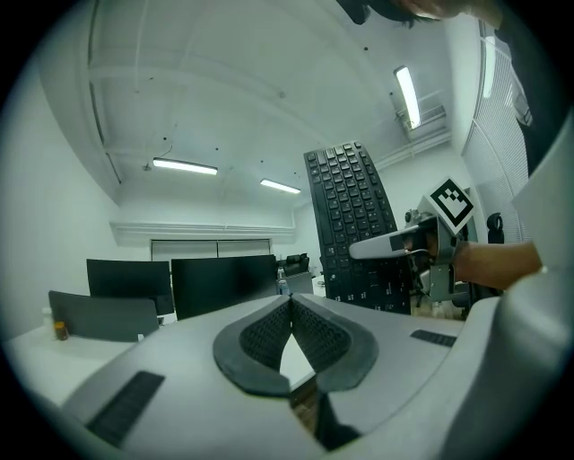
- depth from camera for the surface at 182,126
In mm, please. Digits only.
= 1710
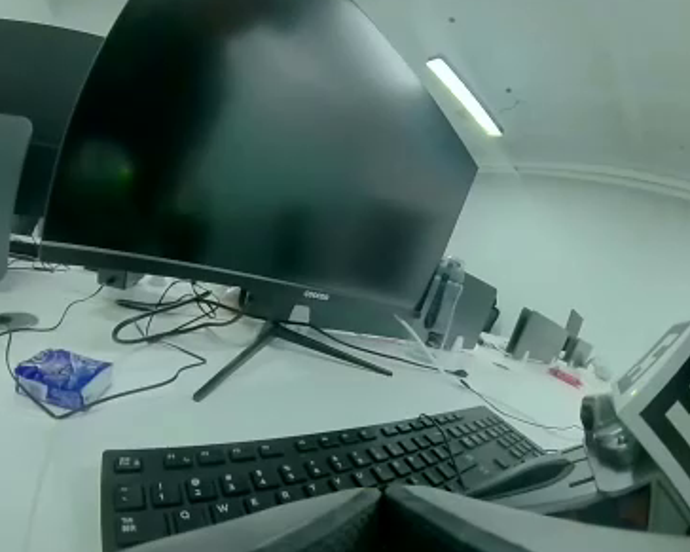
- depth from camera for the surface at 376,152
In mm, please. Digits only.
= 399
